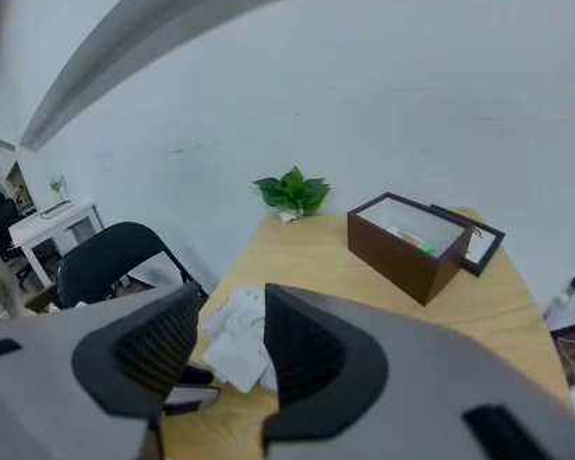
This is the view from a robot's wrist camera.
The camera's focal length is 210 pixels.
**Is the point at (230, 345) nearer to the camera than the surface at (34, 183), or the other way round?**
the point at (230, 345)

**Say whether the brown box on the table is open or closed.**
The brown box is open at the top.

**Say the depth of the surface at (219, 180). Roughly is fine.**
69 centimetres

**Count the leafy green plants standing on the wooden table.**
There is one leafy green plant on the wooden table.

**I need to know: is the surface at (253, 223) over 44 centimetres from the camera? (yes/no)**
yes

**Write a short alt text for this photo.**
A gripper reaches over a light wooden table holding a crumpled white cloth, a brown box, a dark-framed item and a green plant.

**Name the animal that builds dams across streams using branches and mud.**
The beaver

